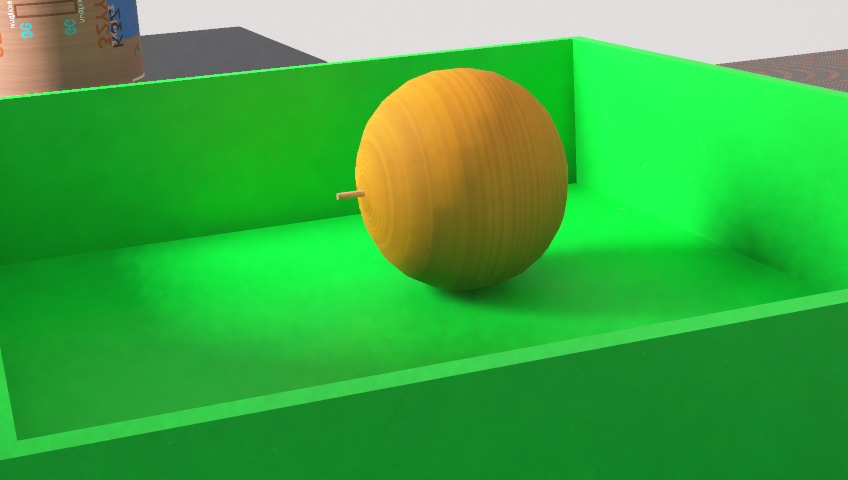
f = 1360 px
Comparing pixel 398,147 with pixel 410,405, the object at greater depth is pixel 398,147.
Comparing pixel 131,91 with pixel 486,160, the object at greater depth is pixel 131,91.
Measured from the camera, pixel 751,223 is 53.3 cm away.
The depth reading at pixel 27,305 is 53.2 cm.
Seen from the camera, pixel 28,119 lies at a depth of 58.1 cm.
